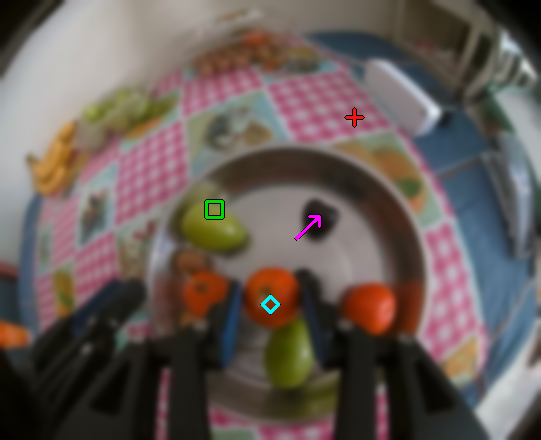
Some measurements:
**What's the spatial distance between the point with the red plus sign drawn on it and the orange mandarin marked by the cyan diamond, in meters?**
Approx. 0.226 meters

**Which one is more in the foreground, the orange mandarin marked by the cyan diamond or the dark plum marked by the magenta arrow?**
The orange mandarin

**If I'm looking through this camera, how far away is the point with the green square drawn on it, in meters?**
Approx. 0.164 meters

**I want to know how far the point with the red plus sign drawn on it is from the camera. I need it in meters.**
Approx. 0.207 meters

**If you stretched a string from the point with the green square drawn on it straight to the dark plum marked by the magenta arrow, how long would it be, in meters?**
Approx. 0.085 meters

